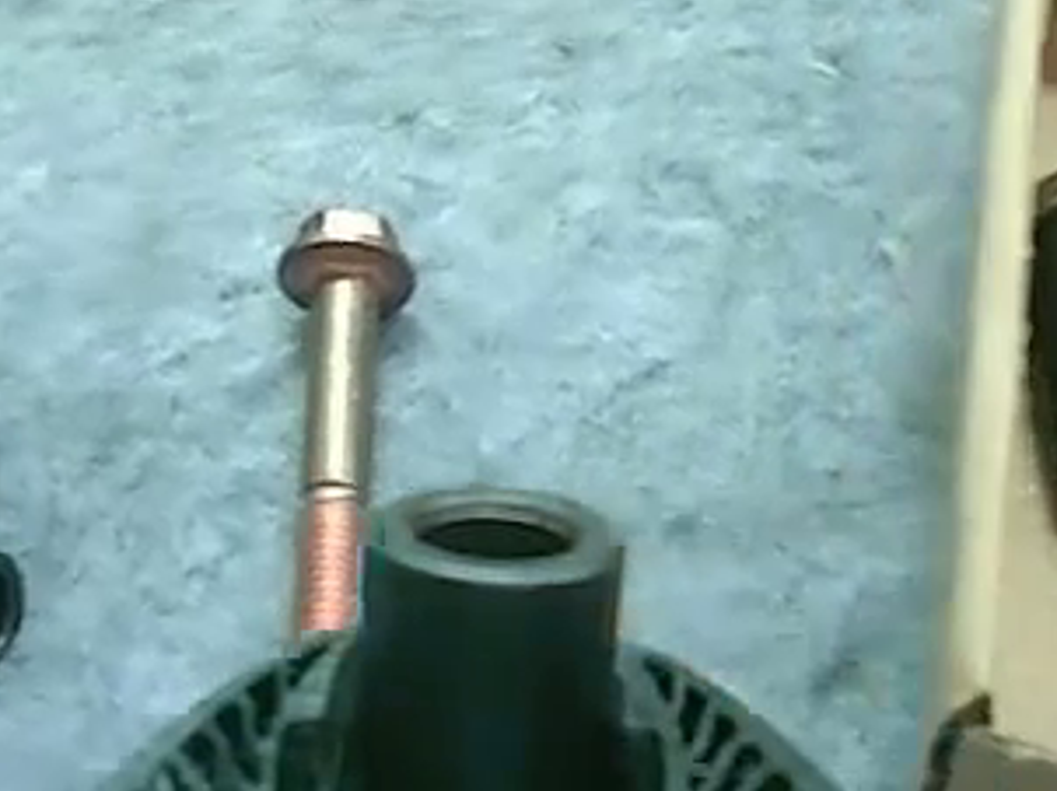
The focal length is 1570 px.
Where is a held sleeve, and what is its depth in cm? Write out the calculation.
Position in the image: (491, 589)
Endpoints: (338, 770), (627, 738)
Apparent size = sqrt((627 - 338)**2 + (770 - 738)**2) = 291 px
Real size ~ 2.1 cm
Distance = focal length * real size / apparent size = 1570 * 2.1 / 291 = 11.3 cm
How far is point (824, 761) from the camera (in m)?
0.19
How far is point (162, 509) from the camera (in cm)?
22.5
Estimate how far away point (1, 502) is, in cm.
22.8
